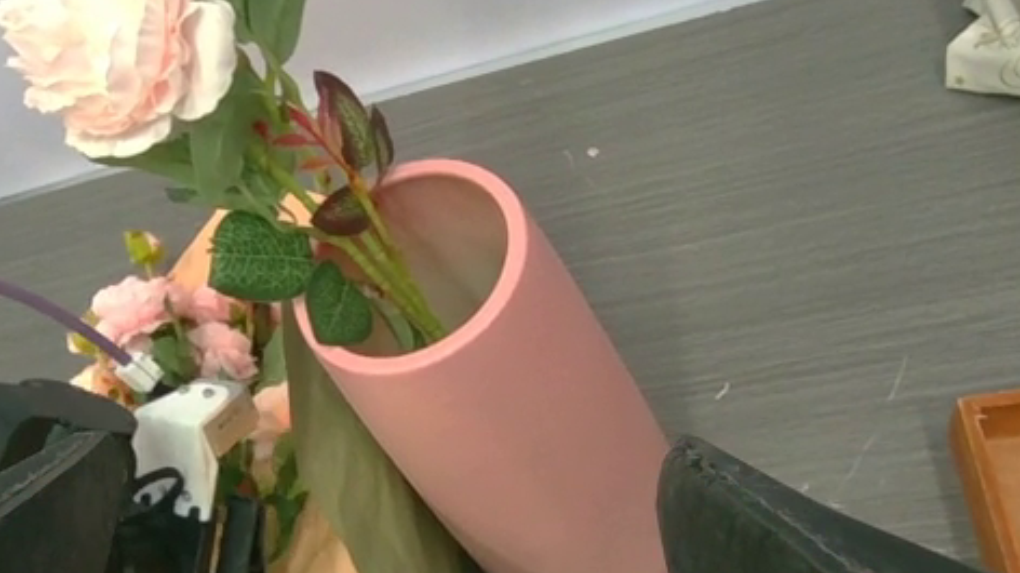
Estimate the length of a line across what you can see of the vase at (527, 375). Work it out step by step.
Real size: about 9.4 cm
Endpoints: (398, 466), (599, 326)
Apparent size = sqrt((599 - 398)^2 + (466 - 326)^2) = 245 px
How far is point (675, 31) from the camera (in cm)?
69.6
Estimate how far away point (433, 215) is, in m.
0.353
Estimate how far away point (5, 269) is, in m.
0.866
